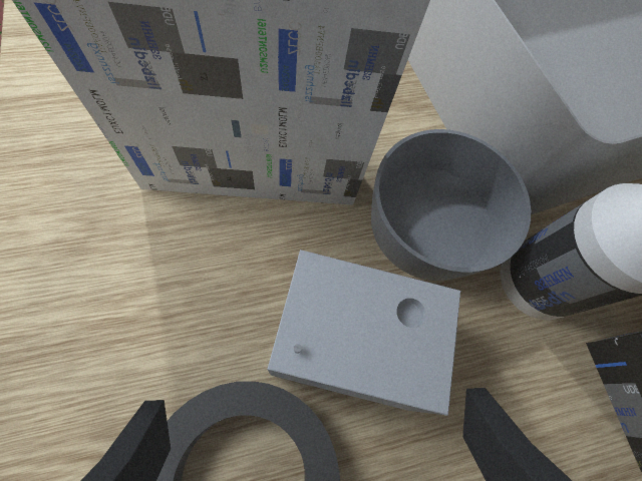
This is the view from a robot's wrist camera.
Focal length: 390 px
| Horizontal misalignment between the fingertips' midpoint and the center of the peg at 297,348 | 31 millimetres |
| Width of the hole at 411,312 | 17 millimetres |
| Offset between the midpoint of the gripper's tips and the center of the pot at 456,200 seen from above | 174 millimetres |
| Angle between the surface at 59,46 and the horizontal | 90 degrees |
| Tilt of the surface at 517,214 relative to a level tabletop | 83 degrees |
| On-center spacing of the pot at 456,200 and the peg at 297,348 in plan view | 154 millimetres |
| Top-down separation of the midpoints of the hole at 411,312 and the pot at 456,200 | 99 millimetres |
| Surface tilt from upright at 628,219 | 33 degrees |
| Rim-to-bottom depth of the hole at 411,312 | 8 millimetres |
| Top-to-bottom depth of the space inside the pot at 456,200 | 40 millimetres |
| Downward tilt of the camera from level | 68 degrees |
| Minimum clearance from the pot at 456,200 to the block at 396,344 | 19 millimetres |
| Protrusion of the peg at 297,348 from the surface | 7 millimetres |
